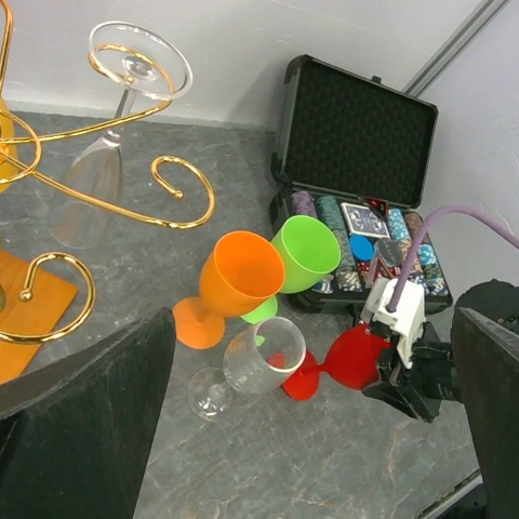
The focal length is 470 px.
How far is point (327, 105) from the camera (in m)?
0.791
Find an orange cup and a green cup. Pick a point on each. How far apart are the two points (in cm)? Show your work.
Orange cup: pixel (242, 275), depth ≈ 56.0 cm
Green cup: pixel (306, 243), depth ≈ 62.2 cm
Gap across the image ≈ 8.4 cm
Depth gap = 62.2 − 56.0 = 6.2 cm
Straight-line distance = √(gap across the image² + depth gap²) = √(8.4² + 6.2²) = 10.4 cm
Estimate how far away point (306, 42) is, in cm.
78.5
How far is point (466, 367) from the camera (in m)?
0.134
